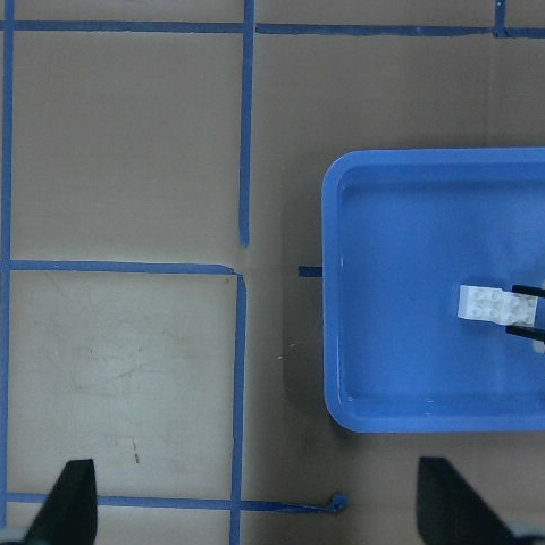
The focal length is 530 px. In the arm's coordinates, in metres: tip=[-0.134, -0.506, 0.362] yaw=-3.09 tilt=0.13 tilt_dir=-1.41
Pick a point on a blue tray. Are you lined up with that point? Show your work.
Blue tray: pixel (424, 221)
Where the gripper would land: (239, 336)
Gap right in the picture ≈ 0.186 m
Gap up in the picture ≈ 0.111 m
Picture right, in the arm's axes = (cos(yaw), sin(yaw)) = (cos(-3.09), sin(-3.09)) = (-0.999, -0.052)
Picture up, in the arm's axes = (-sin(yaw), cos(yaw)) = (0.052, -0.999)
Move = gap right × picture right + gap up × picture up = 0.186 × (-0.999, -0.052) + 0.111 × (0.052, -0.999) = (-0.180, -0.121) m
Target = tip + move = (-0.134, -0.506) + (-0.180, -0.121) = (-0.314, -0.627) m
Distance to move = √((-0.180)² + (-0.121)²) = 0.217 m
Lined up (within 0.02 m)? 0.217 ≥ 0.02, so no
